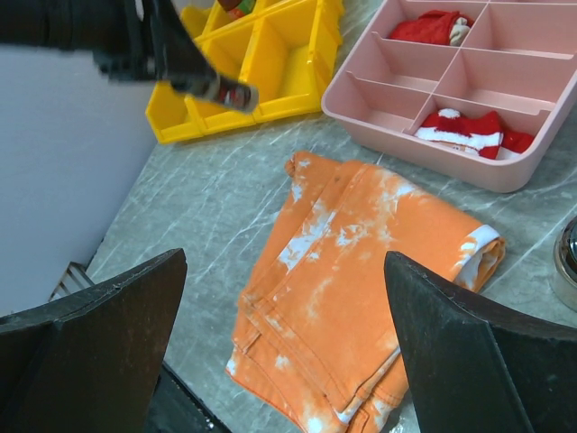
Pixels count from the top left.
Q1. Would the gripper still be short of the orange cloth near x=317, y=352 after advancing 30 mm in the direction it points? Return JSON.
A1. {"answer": true}

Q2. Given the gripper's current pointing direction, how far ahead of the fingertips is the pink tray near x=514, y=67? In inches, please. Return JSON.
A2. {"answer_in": 10.3}

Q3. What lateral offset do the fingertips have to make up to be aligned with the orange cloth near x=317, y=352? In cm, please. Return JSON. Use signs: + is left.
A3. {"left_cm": -2.9}

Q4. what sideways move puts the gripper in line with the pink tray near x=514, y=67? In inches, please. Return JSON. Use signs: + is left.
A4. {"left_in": -8.8}

